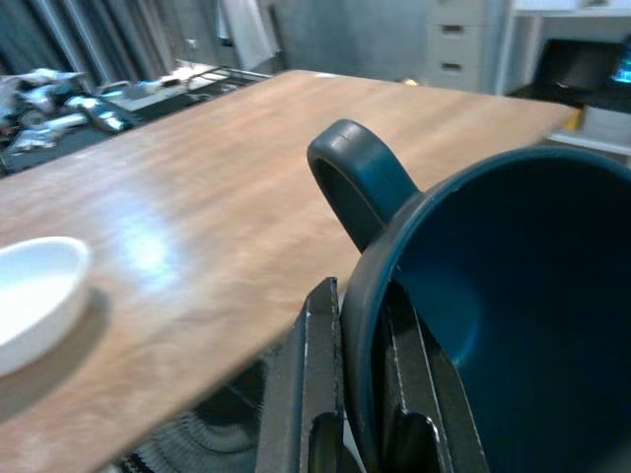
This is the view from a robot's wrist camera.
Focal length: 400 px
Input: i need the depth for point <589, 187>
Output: 8.2 cm.
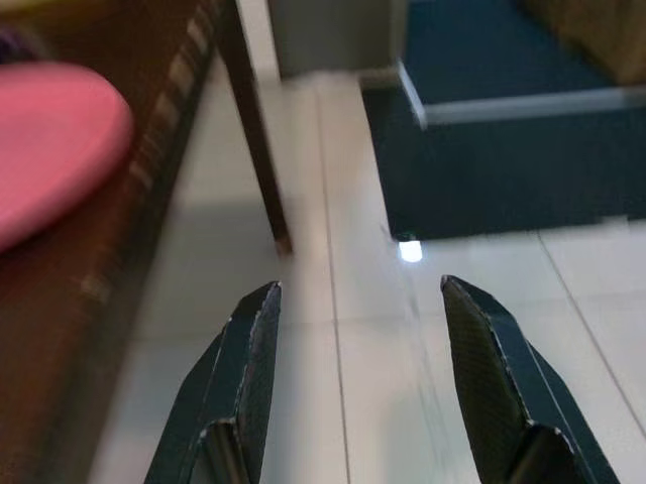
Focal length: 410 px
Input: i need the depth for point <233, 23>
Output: 61.7 cm.
